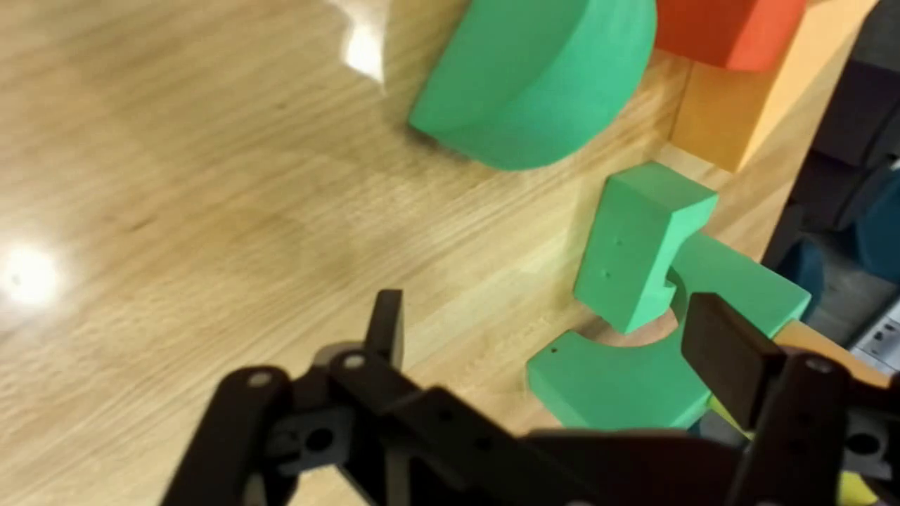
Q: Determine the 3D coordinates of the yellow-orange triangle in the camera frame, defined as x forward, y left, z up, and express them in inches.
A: 9.2, -4.7, 2.4
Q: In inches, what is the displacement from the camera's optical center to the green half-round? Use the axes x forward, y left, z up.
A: 5.1, -0.9, 1.7
